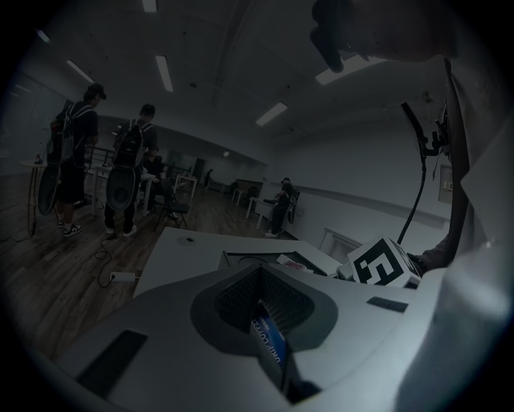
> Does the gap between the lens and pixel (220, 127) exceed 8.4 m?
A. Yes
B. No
B
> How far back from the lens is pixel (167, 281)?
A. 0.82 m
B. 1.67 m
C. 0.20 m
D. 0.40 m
C
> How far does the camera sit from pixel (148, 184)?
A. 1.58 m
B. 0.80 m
A
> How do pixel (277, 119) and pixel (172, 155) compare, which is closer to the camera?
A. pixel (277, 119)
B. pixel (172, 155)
A
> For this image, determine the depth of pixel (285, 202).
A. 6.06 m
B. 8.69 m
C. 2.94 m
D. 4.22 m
C
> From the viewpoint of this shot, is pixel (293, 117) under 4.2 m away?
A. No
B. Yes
B
